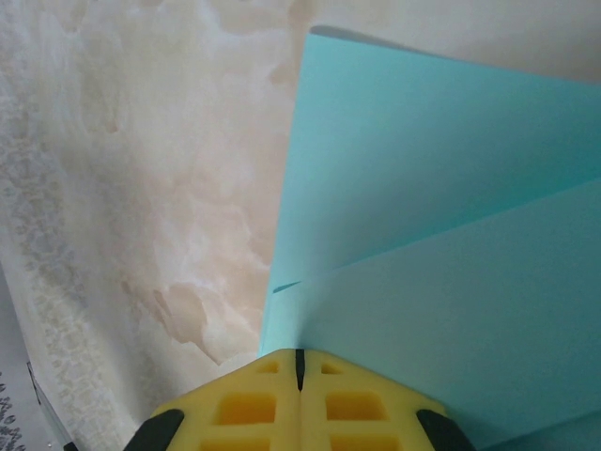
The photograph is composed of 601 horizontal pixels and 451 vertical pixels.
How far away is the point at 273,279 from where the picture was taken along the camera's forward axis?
96mm

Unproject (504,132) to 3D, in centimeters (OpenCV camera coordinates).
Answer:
(2.8, -1.3, 5.1)

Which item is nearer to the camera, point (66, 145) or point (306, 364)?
point (306, 364)

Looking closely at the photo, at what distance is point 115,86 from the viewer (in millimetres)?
132

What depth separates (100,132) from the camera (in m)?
0.152

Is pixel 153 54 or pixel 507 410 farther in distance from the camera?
pixel 153 54

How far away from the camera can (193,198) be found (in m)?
0.113

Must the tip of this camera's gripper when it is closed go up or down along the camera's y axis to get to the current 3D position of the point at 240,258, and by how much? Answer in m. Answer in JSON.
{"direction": "up", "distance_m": 0.027}

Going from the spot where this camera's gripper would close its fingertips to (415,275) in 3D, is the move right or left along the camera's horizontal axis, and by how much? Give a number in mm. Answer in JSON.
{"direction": "right", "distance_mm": 20}

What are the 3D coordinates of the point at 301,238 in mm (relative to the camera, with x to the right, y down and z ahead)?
(0, 2, 85)

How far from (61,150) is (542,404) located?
0.738 ft

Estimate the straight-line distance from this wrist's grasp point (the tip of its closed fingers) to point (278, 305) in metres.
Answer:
0.017

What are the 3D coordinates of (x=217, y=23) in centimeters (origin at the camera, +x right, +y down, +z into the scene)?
(-2.0, -4.9, 8.7)

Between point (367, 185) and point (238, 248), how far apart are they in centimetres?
4.8

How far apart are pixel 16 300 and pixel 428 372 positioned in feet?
1.940

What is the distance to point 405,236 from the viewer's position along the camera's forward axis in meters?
0.067

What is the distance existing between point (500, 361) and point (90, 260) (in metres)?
0.210

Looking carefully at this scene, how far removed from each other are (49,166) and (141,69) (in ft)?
0.471

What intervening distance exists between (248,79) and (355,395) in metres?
0.071

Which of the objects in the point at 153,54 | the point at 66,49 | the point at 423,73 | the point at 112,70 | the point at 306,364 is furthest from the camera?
the point at 66,49

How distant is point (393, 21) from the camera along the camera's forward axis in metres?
0.059

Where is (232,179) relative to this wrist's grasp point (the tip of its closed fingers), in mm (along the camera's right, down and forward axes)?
(-19, -48, 4)

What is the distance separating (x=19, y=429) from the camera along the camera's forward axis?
1.951 feet

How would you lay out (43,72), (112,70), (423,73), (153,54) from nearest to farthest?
(423,73) < (153,54) < (112,70) < (43,72)

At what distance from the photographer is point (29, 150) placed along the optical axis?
242 mm

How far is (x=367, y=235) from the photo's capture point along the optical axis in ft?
0.237

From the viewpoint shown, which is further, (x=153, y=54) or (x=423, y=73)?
(x=153, y=54)
